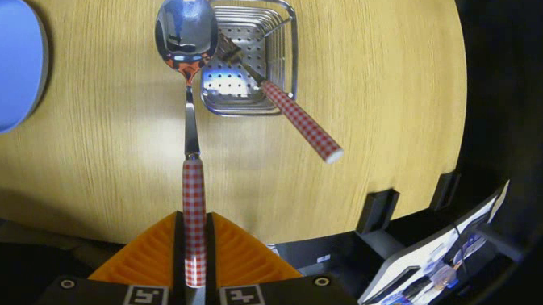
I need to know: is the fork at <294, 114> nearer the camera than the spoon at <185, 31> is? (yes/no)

no

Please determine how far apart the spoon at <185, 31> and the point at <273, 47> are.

15.6cm

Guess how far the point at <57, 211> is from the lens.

28.5cm

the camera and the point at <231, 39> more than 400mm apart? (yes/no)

no

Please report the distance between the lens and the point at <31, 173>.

25.7cm

